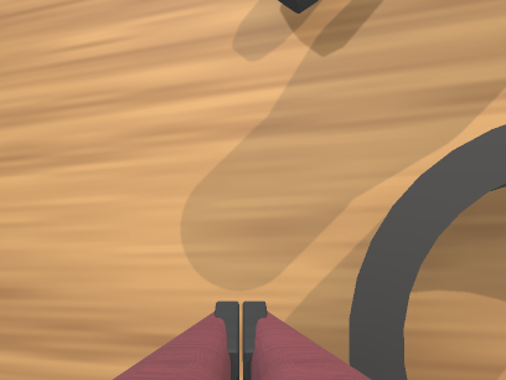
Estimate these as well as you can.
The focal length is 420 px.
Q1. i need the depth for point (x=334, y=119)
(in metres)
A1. Maybe 0.121 m.

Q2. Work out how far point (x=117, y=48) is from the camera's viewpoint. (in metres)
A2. About 0.145 m.

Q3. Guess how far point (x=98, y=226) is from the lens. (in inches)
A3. Somewhere near 5.4 in.

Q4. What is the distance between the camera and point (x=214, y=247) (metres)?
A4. It's 0.125 m away.

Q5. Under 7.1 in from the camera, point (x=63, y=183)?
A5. yes

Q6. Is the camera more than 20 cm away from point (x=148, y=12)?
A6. no

